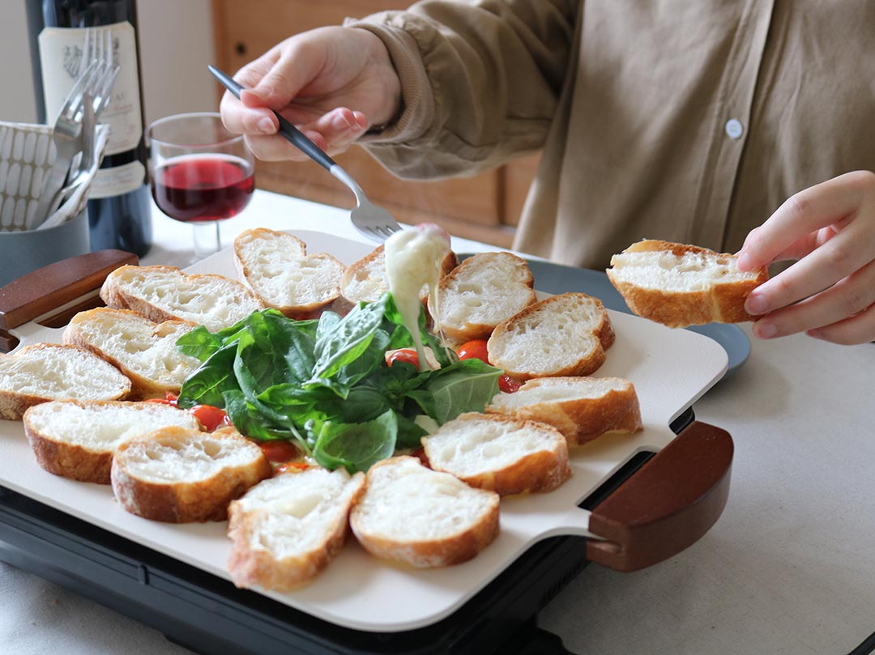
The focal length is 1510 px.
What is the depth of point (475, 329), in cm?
87.1
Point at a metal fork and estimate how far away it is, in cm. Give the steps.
Position in the image: (89, 113)
Edges: (57, 224), (108, 30)
Size in pixels = √((108 − 57)² + (224 − 30)²) = 201 px
True size ≈ 12.8 cm
Distance = focal length × true size / size in pixels = 1510 × 12.8 / 201 = 96.2 cm
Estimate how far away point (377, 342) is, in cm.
75.8
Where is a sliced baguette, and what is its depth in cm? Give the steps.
Position in the image: (91, 432)
Edges: (31, 444), (189, 414)
Size in pixels = √((189 − 31)² + (444 − 414)²) = 161 px
True size ≈ 8.0 cm
Distance = focal length × true size / size in pixels = 1510 × 8.0 / 161 = 75.0 cm
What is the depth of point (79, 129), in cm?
97.0
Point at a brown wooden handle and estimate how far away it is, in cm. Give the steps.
Position in the image: (665, 501)
Edges: (599, 563), (732, 438)
Size in pixels = √((732 − 599)² + (563 − 438)²) = 183 px
True size ≈ 8.3 cm
Distance = focal length × true size / size in pixels = 1510 × 8.3 / 183 = 68.5 cm
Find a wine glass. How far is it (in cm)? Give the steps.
Position in the image: (198, 173)
Edges: (183, 113), (218, 250)
Size in pixels = √((218 − 183)² + (250 − 113)²) = 141 px
True size ≈ 9.6 cm
Distance = focal length × true size / size in pixels = 1510 × 9.6 / 141 = 102.8 cm
